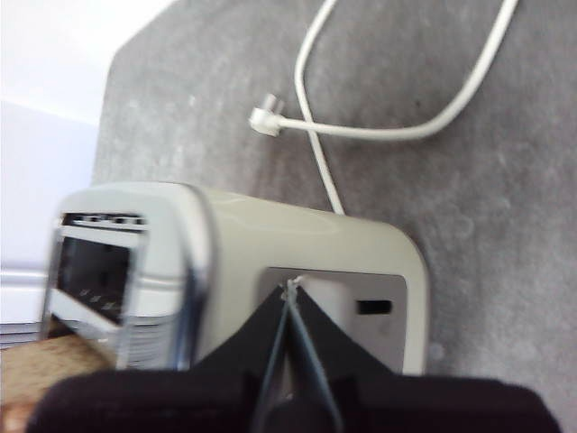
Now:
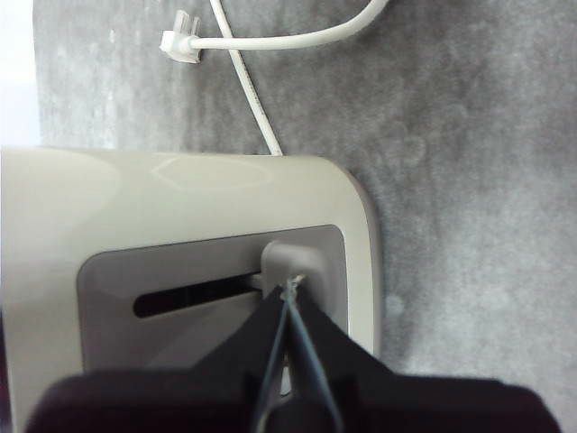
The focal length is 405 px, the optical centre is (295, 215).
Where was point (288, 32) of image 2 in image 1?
[363, 124]
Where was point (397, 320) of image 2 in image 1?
[437, 364]
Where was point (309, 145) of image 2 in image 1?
[371, 212]
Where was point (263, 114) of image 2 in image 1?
[332, 183]
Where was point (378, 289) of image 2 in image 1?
[427, 334]
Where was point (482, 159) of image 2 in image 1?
[520, 241]
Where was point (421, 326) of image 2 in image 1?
[459, 371]
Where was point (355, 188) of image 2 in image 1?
[416, 250]
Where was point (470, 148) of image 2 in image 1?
[510, 231]
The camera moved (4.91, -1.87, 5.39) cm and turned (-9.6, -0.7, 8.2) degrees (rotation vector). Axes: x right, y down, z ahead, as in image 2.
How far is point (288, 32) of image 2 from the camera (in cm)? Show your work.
In image 1: (363, 124)
Lens distortion: small
Corrected for the turn = (363, 124) rotated by (9.6, 0.7, -8.2) degrees = (353, 39)
Parallax in x = 353 - 288 = 65 px
Pixels from centre = 353 - 295 = 58 px
Depth = (focal length · move right - pixels from centre · move ahead) / parallax = (405 · 4.91 - 58 · 5.39) / 65 = (1988.55 - 312.62) / 65 = 1675.93 / 65 = 25.8 cm
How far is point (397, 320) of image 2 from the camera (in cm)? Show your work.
In image 1: (437, 364)
Lens distortion: small
Corrected for the turn = (437, 364) rotated by (9.6, 0.7, -8.2) degrees = (451, 271)
Parallax in x = 451 - 397 = 54 px
Pixels from centre = 451 - 295 = 156 px
Depth = (focal length · move right - pixels from centre · move ahead) / parallax = (405 · 4.91 - 156 · 5.39) / 54 = (1988.55 - 840.84) / 54 = 1147.71 / 54 = 21.3 cm
